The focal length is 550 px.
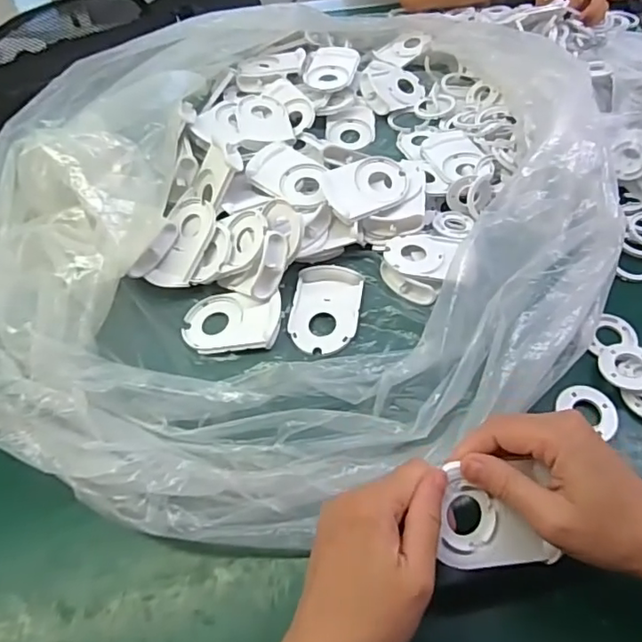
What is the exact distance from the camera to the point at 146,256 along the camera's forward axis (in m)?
0.515

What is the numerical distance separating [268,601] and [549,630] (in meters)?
0.170

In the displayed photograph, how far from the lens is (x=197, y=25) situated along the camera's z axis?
1.982 ft

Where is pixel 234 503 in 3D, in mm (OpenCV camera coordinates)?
(-52, 114, 396)

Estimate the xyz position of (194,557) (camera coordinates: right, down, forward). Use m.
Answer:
(-0.077, 0.146, 0.401)

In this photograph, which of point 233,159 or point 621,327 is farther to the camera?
point 233,159

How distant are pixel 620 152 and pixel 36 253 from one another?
0.547 m

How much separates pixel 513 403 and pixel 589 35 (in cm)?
51.4

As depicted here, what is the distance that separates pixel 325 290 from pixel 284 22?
14.86 inches

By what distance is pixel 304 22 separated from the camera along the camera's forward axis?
2.173 ft

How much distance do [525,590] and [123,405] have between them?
0.302 meters

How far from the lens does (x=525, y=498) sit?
0.312 m

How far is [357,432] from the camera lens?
0.411m

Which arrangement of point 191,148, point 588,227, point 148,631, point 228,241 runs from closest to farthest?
point 148,631
point 588,227
point 228,241
point 191,148

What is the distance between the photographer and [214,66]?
0.630 meters

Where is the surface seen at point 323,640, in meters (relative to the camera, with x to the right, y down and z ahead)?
(0.005, 0.150, 0.298)

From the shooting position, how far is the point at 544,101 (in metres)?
0.500

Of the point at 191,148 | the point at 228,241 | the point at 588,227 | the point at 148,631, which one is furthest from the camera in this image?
the point at 191,148

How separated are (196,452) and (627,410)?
318mm

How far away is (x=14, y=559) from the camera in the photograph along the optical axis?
1.360 feet

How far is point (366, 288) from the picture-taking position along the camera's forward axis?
19.88 inches

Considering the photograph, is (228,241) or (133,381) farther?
(228,241)
